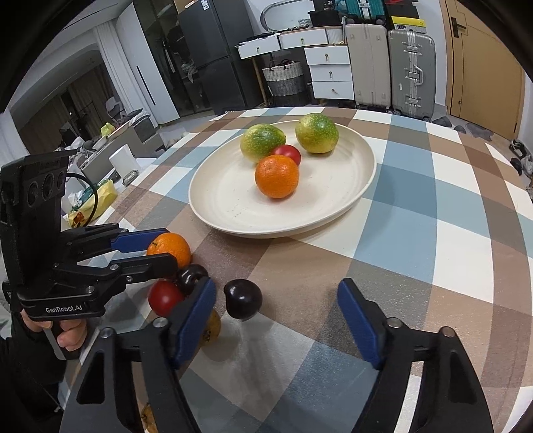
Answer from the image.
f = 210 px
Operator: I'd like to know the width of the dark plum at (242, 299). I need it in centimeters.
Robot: That'd be about 2.6 centimeters.
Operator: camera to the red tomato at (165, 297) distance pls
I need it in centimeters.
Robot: It's 12.3 centimeters away.
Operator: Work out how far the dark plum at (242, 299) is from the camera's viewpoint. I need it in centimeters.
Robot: It's about 12.9 centimeters away.
